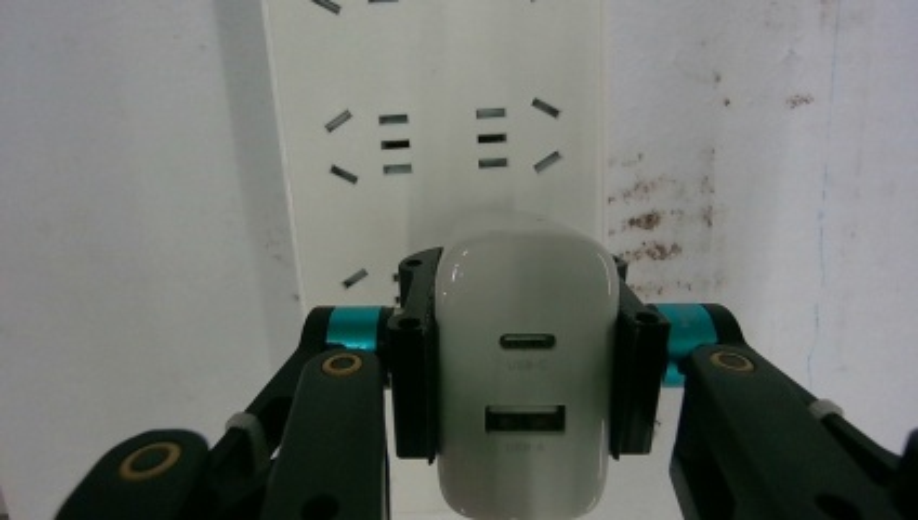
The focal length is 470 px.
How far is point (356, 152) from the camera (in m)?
0.123
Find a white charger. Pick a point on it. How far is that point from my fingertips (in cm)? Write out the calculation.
Where the fingertips would meet: at (495, 286), depth ≈ 11.2 cm
White charger: at (527, 276), depth ≈ 7.8 cm
Forward = object depth - fingertip depth = 7.8 - 11.2 = -3.4 cm
Right of the fingertips ≈ 0.3 cm
Down from the fingertips ≈ -0.4 cm
Total distance = √(forward² + right² + down²) = √((-3.4)² + 0.3² + (-0.4)²) = 3.4 cm
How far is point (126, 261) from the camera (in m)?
0.158
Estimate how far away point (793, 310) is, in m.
0.162
